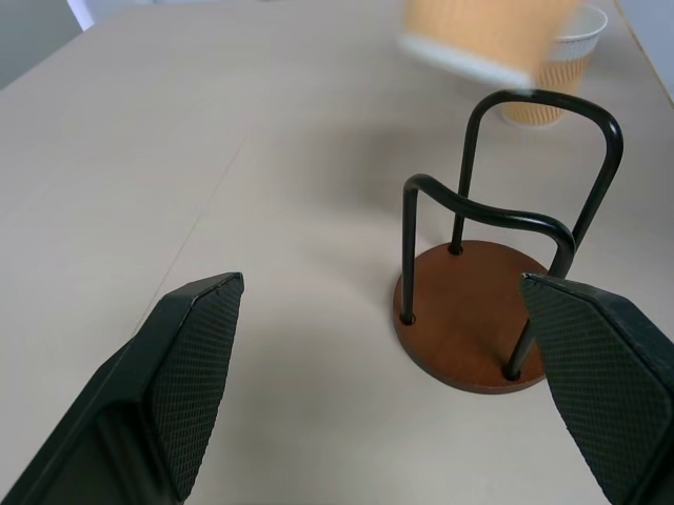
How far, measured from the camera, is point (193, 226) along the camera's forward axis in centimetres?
32.7

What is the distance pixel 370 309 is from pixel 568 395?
0.176 metres

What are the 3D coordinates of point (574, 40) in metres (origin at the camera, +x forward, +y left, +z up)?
(0.294, -0.171, 0.155)

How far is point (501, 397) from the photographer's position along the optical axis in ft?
0.709

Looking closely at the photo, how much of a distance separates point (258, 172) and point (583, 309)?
316mm

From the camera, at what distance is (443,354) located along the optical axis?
0.231m

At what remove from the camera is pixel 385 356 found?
238 mm

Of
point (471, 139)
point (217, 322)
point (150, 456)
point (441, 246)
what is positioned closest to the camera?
point (150, 456)

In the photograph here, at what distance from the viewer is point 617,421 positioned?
0.222 ft

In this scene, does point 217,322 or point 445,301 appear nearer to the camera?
point 217,322

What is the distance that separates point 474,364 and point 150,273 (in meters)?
0.229

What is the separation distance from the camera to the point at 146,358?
0.207 ft

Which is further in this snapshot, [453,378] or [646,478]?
[453,378]

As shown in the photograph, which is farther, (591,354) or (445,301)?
(445,301)

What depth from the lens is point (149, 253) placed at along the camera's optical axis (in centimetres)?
31.4

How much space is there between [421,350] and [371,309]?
4.1 centimetres

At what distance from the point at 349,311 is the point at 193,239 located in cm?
14.0

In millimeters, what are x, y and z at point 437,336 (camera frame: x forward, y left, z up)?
(238, -58, -47)

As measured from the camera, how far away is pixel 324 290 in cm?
26.9

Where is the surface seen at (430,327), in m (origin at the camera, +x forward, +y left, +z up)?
(0.242, -0.054, -0.043)

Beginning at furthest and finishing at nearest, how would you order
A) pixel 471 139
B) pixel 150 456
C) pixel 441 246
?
pixel 441 246 > pixel 471 139 > pixel 150 456

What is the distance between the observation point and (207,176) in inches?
14.35
